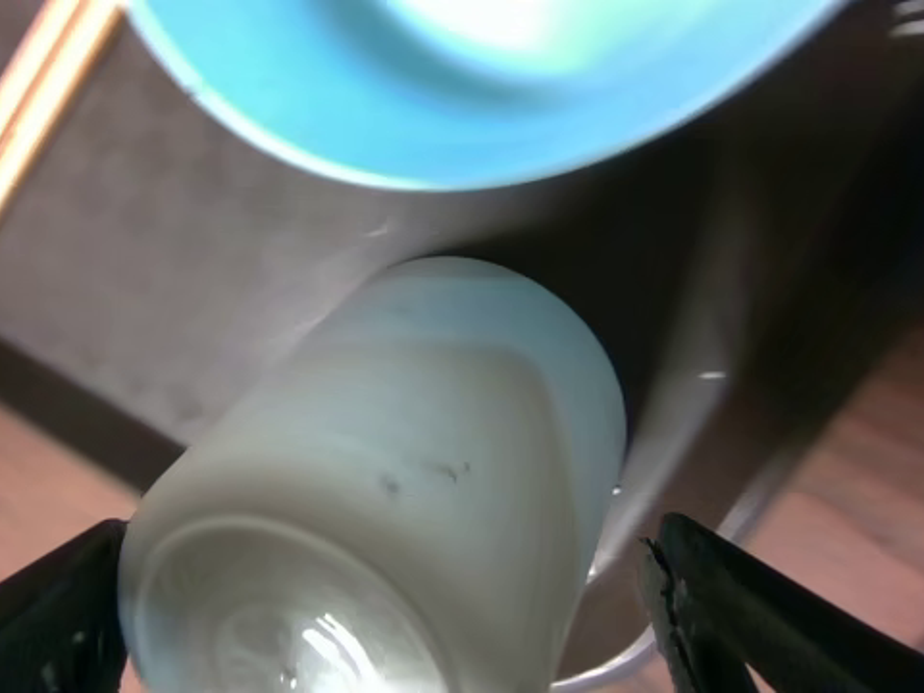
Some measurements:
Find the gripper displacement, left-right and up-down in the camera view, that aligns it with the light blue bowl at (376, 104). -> left 0.1 cm, up 6.3 cm
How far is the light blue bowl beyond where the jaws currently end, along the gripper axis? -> approximately 5.5 cm
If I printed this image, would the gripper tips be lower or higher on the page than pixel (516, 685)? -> higher
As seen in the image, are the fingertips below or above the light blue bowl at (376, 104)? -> below
